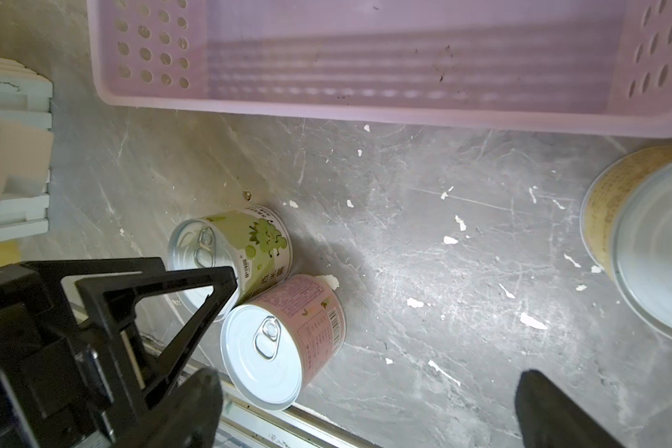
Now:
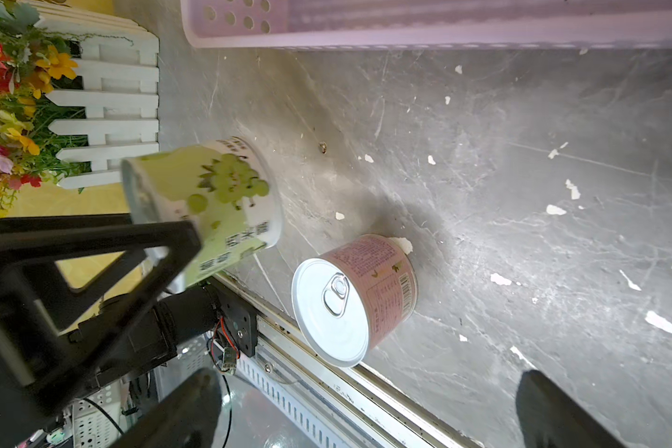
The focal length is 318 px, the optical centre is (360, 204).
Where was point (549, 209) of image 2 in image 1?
[446, 240]
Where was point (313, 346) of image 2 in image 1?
[246, 395]
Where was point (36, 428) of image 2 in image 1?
moved
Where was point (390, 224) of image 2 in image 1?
[317, 263]
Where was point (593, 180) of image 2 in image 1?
[473, 215]
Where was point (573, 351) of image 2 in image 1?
[475, 356]
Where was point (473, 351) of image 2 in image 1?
[398, 371]
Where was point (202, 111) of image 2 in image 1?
[109, 160]
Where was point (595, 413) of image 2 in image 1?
[496, 406]
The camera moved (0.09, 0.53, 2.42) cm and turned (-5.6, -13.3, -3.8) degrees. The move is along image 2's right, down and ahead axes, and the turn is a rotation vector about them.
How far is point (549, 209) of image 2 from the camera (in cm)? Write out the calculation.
In image 1: (446, 240)
Lens distortion: small
Corrected for the turn = (446, 240) rotated by (5.6, 13.3, 3.8) degrees = (529, 219)
Disparity in x = 529 - 549 = -20 px
Pixels from centre = 529 - 360 = 169 px
Depth = (focal length * move right - pixels from centre * move ahead) / disparity = (318 * 0.09 - 169 * 2.42) / (-20) = (28.62 - 408.98) / (-20) = -380.36 / (-20) = 19.0 cm
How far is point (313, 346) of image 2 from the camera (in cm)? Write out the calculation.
In image 1: (246, 395)
Lens distortion: small, but non-square pixels can throw off triangulation
Depth ~ 24.1 cm
